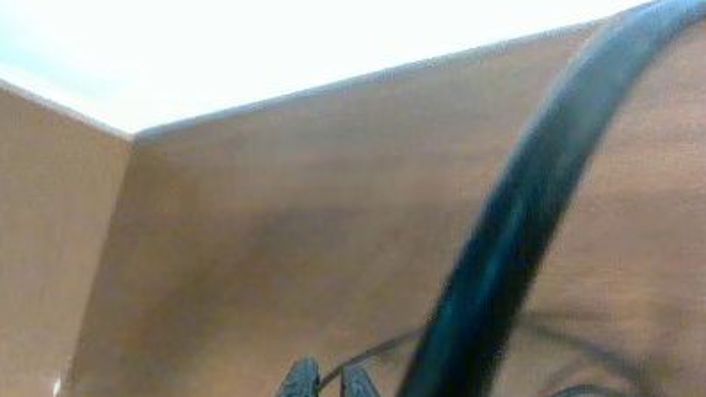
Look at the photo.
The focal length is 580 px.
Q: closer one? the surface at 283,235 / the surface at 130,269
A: The surface at 283,235, by the look of it.
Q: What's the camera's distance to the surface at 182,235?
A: About 79.6 cm from the camera.
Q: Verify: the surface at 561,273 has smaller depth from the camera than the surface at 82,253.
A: Yes.
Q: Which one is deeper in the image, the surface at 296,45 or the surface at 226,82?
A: It's the surface at 226,82.
